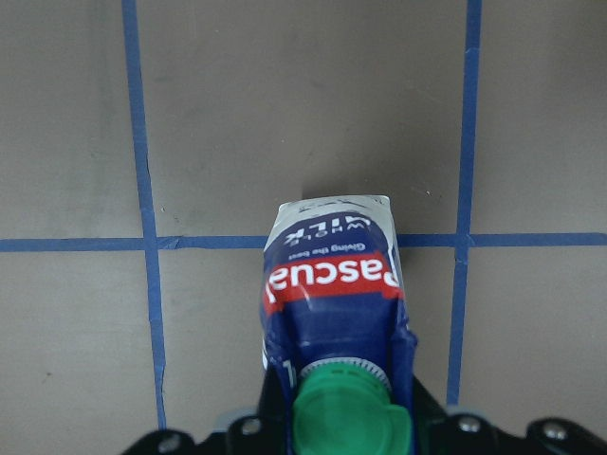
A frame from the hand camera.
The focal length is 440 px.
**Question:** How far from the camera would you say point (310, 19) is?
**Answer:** roughly 30.3 cm

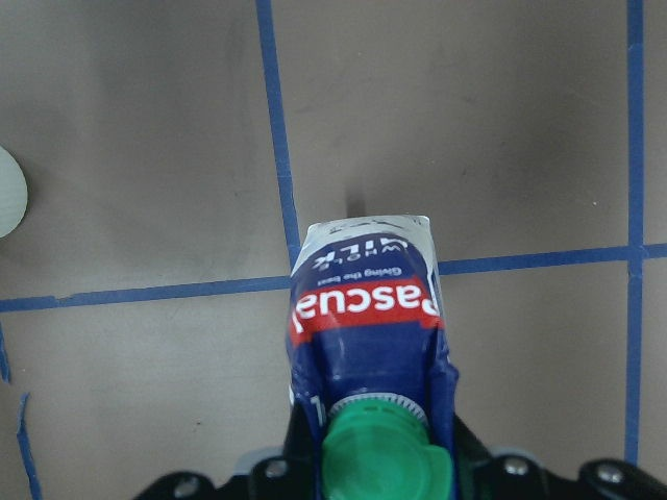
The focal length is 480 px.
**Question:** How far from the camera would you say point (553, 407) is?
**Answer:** roughly 36.2 cm

